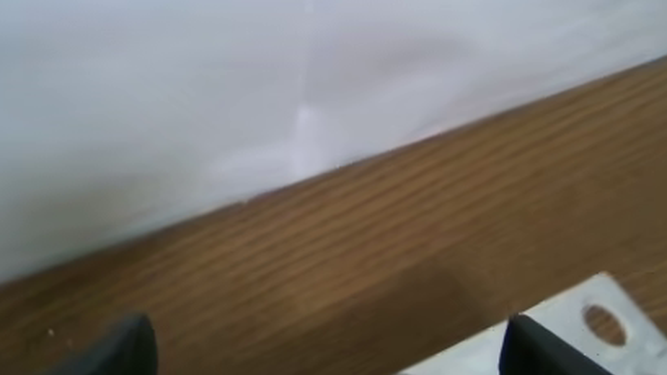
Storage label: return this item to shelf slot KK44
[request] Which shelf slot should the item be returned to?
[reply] Slot KK44
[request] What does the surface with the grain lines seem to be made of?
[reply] Wood, or something wood-like
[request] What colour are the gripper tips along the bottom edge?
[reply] Black
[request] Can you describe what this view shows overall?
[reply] A brown, wood-grained surface runs diagonally across the view, with a smooth pale area above it. A flat white piece with a round hole sits near the lower right corner, and dark gripper tips show at the bottom edge. The picture is rather blurry.
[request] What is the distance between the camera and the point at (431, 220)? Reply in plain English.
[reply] Close to 31.4 centimeters.
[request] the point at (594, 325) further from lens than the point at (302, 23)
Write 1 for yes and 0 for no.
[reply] 0
